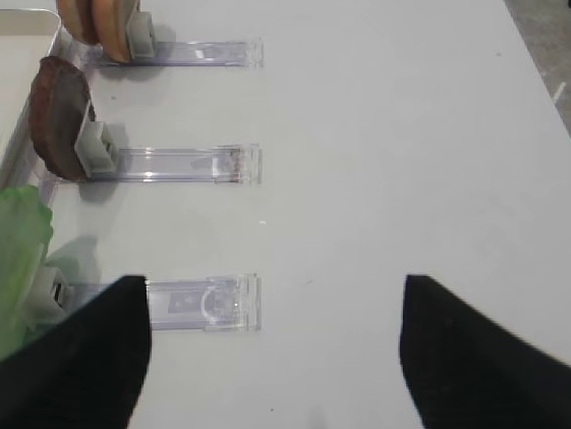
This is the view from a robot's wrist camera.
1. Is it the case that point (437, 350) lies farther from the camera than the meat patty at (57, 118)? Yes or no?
No.
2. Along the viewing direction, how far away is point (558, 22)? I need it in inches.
Point (558, 22) sits about 74.0 inches away.
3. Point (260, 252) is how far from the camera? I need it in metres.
Roughly 0.367 metres from the viewpoint.
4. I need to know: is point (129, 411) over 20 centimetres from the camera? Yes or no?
No.
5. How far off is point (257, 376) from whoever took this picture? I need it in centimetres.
That's 31.6 centimetres.
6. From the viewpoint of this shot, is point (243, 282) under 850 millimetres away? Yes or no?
Yes.
